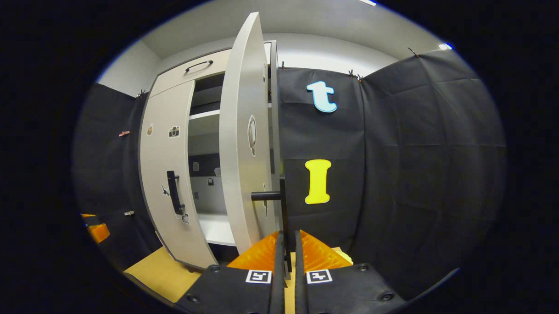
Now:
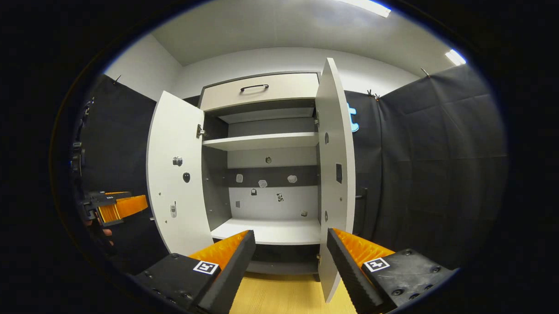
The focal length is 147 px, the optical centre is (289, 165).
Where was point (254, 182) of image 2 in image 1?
[210, 170]
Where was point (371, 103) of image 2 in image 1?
[353, 83]
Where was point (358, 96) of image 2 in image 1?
[338, 76]
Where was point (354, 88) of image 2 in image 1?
[333, 68]
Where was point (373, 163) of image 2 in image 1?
[354, 149]
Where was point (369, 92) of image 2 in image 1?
[350, 72]
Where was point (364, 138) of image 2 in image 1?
[342, 120]
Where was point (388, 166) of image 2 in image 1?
[372, 152]
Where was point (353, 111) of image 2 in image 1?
[331, 90]
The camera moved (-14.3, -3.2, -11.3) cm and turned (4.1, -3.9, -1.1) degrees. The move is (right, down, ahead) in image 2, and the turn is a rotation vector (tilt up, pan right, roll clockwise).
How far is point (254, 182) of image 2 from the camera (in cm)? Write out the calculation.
Same point in image 1: (210, 170)
Lens distortion: too large to triangulate
Depth ≈ 74.7 cm
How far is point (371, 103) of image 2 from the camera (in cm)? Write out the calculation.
Same point in image 1: (353, 83)
Lens distortion: too large to triangulate
Depth ≈ 100.5 cm
